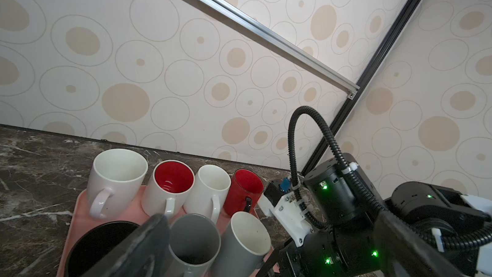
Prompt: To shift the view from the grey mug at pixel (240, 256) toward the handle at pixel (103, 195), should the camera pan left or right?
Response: left

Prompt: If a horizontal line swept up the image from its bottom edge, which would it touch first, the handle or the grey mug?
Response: the grey mug

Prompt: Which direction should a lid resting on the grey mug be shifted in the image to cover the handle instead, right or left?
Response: left

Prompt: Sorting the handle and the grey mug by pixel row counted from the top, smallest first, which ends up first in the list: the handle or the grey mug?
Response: the handle

